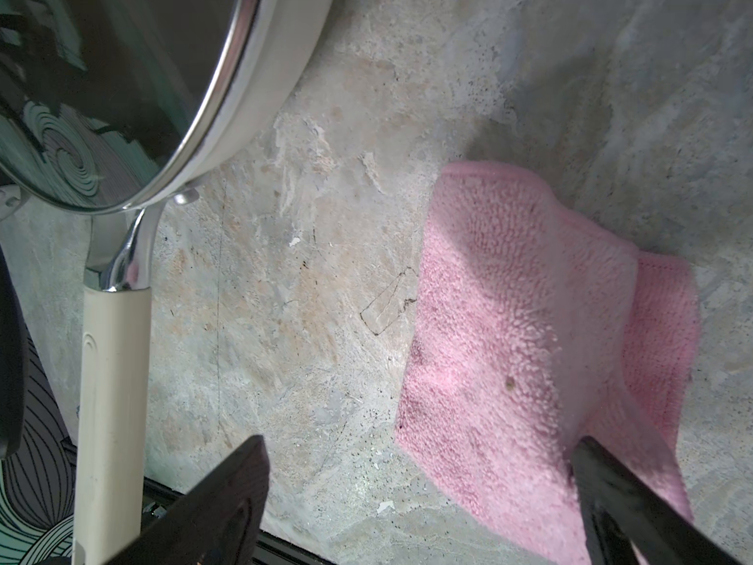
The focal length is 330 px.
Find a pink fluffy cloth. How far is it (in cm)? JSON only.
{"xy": [515, 254], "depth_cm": 10.9}
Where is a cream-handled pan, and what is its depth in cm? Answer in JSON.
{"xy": [110, 86], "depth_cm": 12.9}
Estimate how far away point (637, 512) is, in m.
0.065
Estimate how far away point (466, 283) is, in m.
0.116
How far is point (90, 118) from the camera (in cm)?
14.0
